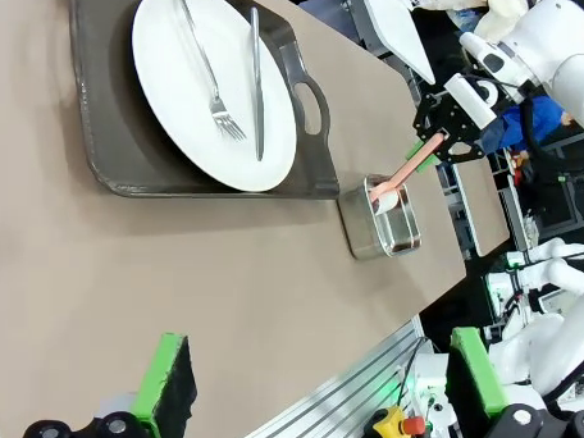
farther from camera: the plate at column 177, row 76 or the surface at column 533, row 65? Use a full sentence.

Of the two, the plate at column 177, row 76 and the surface at column 533, row 65, the farther is the surface at column 533, row 65.

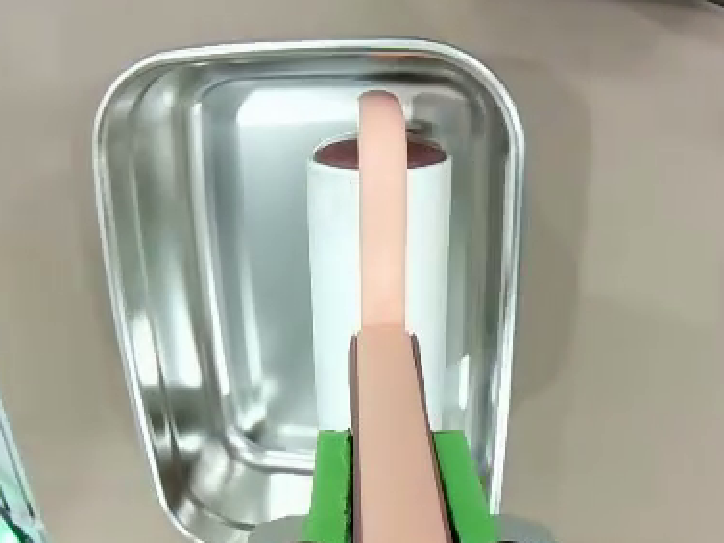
farther from camera: the pan at column 181, row 273 or the white cleaning block at column 438, row 283? Use a full sentence.

Of the two, the pan at column 181, row 273 and the white cleaning block at column 438, row 283, the farther is the pan.

